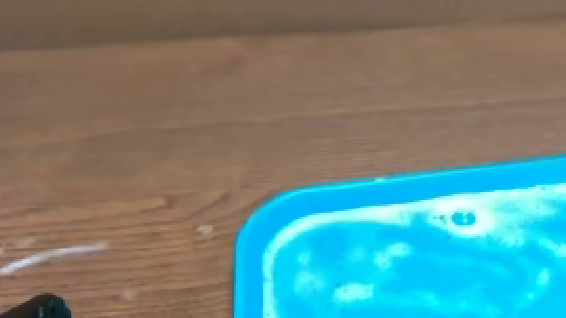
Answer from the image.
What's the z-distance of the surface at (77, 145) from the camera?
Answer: approximately 47.6cm
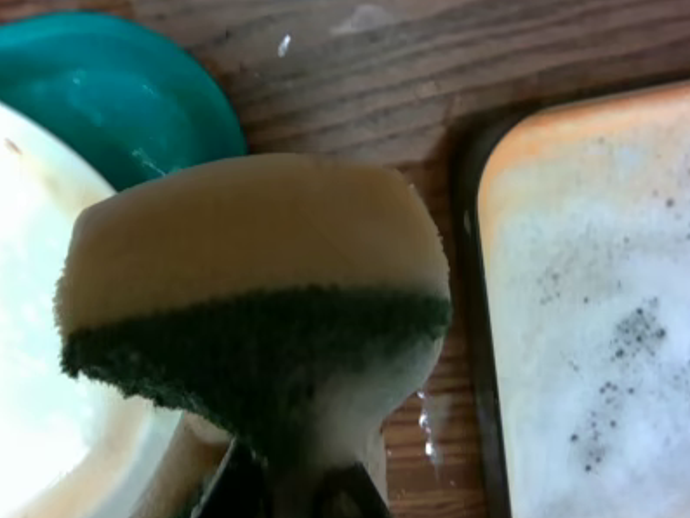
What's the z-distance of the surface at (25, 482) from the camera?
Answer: approximately 18.6cm
